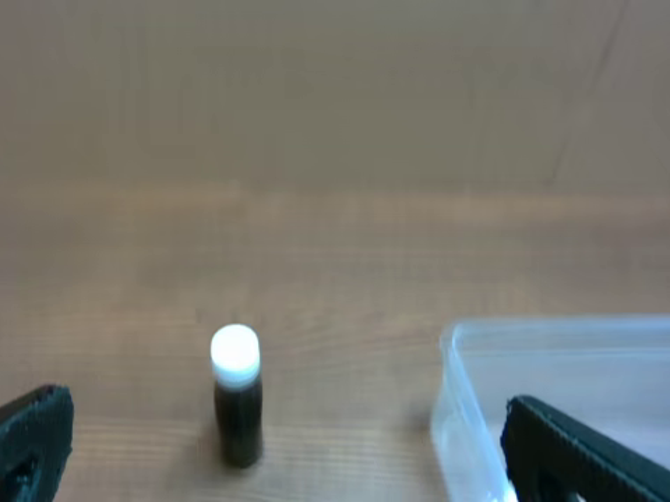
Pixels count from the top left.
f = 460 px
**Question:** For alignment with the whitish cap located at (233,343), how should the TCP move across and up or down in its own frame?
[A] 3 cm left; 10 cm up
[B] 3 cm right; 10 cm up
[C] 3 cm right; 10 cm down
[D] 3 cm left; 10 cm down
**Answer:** [D]

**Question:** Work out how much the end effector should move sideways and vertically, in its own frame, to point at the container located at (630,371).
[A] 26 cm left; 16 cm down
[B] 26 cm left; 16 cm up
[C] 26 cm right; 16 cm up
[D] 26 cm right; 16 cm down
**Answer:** [D]

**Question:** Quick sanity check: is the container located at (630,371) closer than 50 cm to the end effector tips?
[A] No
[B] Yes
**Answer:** [B]

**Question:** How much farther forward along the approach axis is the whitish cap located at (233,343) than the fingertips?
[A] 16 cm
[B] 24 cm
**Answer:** [A]

